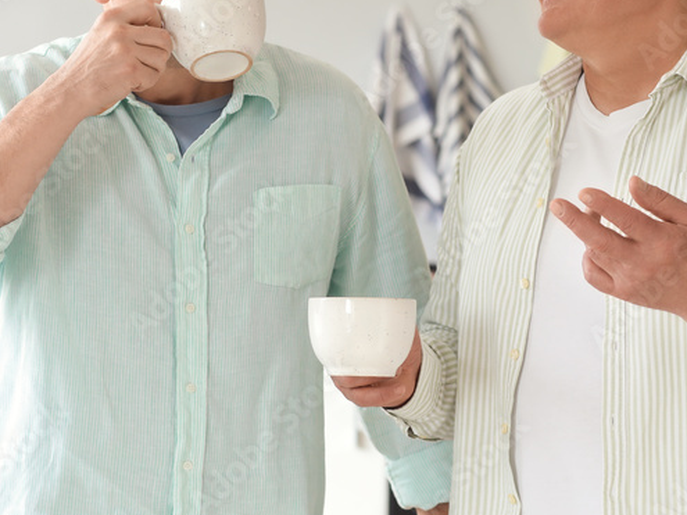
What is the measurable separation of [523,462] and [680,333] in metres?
0.20

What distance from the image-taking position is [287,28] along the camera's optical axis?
4029mm

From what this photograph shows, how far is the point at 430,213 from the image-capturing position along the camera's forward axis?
4.01m

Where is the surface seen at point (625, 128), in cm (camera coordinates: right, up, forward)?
(28, 13, 130)

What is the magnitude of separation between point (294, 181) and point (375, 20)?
111 inches

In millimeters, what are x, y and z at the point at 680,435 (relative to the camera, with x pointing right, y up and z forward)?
(309, -163, 1177)

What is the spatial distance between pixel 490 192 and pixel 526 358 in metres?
0.19

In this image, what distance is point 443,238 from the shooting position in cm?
143

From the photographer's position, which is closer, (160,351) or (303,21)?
(160,351)

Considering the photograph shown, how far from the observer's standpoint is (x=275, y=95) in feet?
4.33

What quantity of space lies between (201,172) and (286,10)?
2836 millimetres

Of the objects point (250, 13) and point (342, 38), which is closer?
point (250, 13)

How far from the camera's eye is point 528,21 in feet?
13.4

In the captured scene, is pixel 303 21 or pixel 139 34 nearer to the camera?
pixel 139 34

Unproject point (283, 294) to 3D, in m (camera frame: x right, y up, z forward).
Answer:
(-0.06, -0.04, 1.28)

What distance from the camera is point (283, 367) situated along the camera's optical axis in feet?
4.20

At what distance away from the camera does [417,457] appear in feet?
4.66

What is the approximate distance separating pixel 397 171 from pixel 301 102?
0.55 feet

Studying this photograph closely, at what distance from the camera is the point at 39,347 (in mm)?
1238

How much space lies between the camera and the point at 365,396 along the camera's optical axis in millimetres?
1242

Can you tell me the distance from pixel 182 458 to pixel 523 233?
404mm
